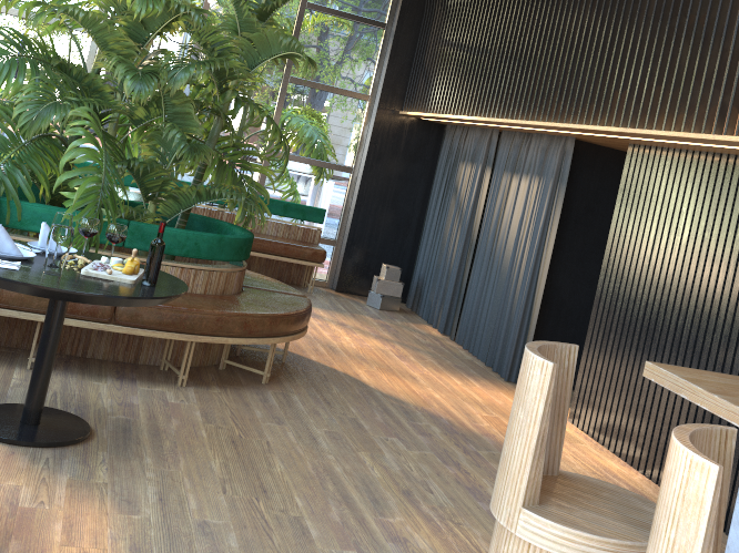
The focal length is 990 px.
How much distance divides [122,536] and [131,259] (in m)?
1.35

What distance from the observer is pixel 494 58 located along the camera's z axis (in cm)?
832

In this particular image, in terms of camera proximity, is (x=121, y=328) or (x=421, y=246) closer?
(x=121, y=328)

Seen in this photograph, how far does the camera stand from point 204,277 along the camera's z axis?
6.33 metres

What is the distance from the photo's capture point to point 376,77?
34.9 feet

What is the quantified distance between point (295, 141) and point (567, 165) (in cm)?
384

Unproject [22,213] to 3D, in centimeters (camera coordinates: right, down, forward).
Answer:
(-200, -38, 590)

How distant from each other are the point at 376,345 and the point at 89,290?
4331 mm

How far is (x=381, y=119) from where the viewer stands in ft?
34.7

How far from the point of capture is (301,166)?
1068 cm

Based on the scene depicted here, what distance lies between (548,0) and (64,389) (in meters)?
4.47

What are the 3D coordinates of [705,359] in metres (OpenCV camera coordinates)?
(1.94, 0.49, 5.68)

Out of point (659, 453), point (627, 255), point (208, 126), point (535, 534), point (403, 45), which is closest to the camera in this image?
point (535, 534)

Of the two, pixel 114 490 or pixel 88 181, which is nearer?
pixel 114 490

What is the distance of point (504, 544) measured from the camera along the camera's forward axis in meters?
2.89

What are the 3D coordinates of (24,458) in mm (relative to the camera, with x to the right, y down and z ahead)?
(-1428, 743, 4415)

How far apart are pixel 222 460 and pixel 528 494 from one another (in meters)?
2.38

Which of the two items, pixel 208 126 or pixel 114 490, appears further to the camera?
pixel 208 126

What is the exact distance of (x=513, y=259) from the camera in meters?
8.33

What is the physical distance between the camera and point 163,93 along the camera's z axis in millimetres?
6395

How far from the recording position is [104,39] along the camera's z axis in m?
6.33

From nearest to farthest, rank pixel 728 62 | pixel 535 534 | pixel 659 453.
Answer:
pixel 535 534 < pixel 728 62 < pixel 659 453

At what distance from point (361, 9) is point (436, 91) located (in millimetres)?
1608
